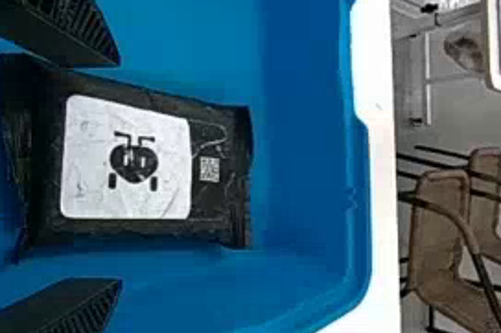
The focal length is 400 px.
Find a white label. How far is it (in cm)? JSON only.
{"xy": [126, 149], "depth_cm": 20.0}
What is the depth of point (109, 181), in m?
0.19
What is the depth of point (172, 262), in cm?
24.7
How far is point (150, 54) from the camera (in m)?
0.24
